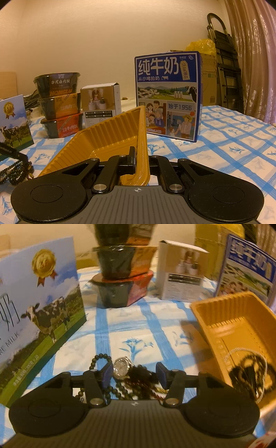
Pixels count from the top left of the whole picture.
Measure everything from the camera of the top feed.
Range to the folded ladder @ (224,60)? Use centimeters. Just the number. 118
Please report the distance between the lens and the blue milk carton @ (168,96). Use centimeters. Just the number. 38
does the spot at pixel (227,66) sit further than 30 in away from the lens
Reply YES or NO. YES
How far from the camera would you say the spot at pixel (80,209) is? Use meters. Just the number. 0.04
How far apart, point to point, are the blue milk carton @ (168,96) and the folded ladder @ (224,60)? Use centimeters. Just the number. 140
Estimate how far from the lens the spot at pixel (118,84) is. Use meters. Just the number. 0.46
